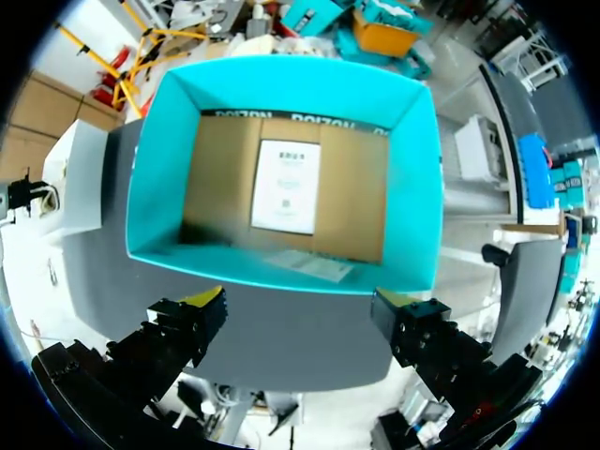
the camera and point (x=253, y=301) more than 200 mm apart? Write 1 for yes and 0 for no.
1
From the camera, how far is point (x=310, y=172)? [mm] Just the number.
343
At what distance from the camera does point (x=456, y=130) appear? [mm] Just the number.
403
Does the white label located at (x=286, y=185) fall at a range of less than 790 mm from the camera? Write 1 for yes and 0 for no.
1
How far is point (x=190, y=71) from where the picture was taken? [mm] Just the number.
204
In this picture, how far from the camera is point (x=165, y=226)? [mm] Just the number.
279
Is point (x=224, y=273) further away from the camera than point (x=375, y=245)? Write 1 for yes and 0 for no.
0
